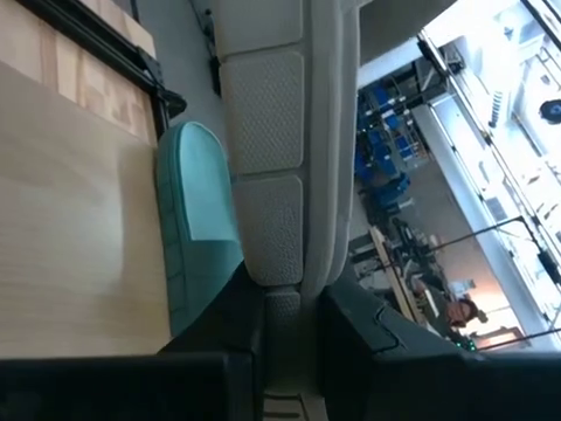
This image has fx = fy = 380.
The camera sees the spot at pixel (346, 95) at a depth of 0.075m.
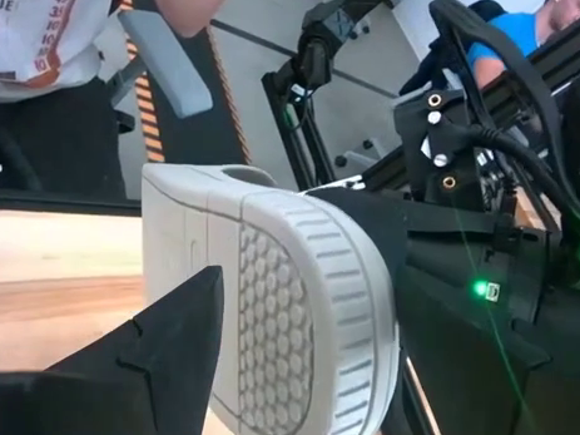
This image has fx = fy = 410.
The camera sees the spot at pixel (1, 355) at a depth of 0.290m.
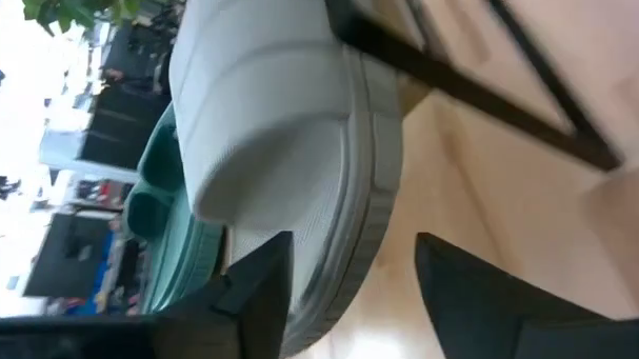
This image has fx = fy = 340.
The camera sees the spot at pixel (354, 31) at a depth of 0.106m.
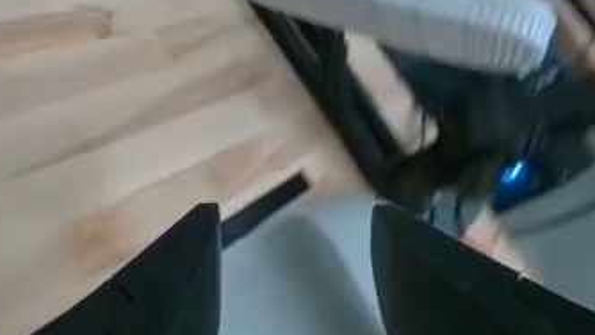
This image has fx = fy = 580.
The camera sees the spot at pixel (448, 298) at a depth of 0.080m.
